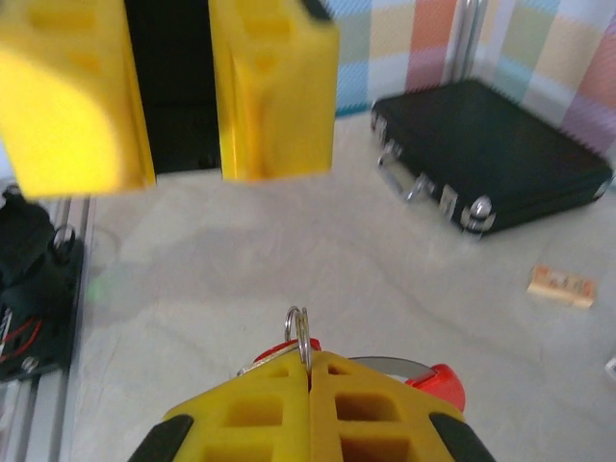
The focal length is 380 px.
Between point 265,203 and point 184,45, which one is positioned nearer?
point 184,45

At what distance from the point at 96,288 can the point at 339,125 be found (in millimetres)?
479

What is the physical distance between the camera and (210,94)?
126mm

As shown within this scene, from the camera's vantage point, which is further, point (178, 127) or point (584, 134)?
point (584, 134)

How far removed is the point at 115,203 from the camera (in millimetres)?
586

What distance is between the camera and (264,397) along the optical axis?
72 millimetres

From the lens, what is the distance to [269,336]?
40.6 cm

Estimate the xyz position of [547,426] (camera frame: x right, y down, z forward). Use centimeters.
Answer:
(21.2, 17.0, 32.6)

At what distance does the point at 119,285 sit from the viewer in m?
0.47

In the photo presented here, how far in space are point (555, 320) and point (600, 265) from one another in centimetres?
10.9

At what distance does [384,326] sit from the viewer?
1.329 ft

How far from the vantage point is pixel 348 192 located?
0.56 m

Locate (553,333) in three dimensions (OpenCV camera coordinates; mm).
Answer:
(258, 104, 386)

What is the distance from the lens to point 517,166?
0.47m

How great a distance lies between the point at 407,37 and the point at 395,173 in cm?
32.1

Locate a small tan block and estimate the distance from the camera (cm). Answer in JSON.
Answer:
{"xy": [561, 284], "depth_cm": 40.9}

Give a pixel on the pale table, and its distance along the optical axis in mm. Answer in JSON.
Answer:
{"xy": [241, 250], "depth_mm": 497}

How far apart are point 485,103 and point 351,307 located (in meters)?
0.40

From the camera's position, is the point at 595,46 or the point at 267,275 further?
the point at 595,46

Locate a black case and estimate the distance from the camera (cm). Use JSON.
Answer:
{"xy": [491, 168], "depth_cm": 47.3}
